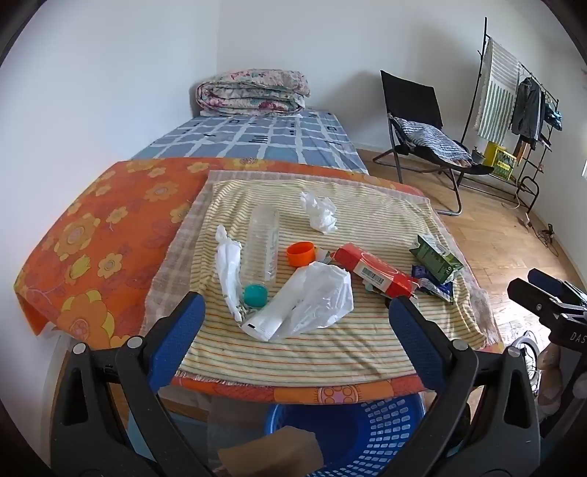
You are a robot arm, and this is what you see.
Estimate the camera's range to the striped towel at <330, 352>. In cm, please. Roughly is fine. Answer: 27 cm
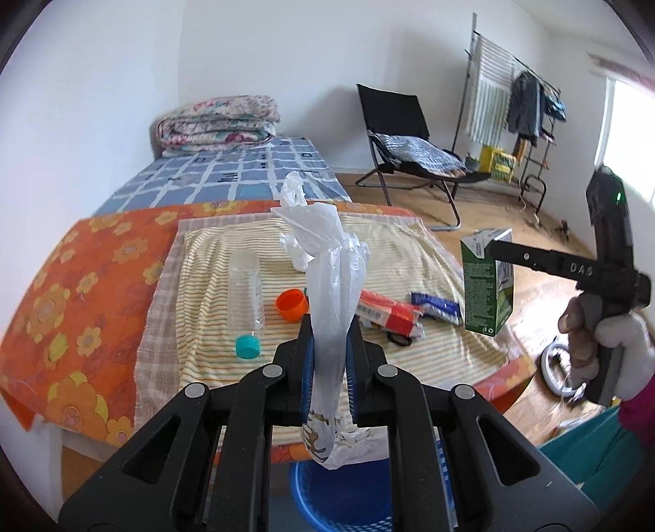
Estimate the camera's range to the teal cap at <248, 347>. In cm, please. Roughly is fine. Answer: 28 cm
